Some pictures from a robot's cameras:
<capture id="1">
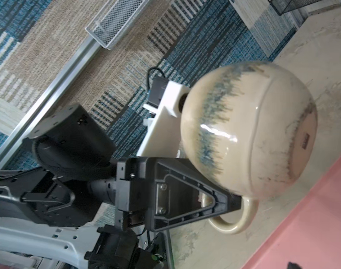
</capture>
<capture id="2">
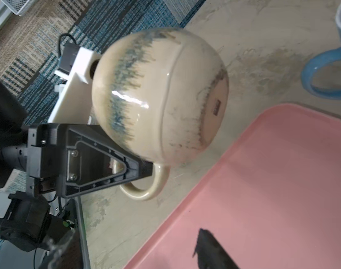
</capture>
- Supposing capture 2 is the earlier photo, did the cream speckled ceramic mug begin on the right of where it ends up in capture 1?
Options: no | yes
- no
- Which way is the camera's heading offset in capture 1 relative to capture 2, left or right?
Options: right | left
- left
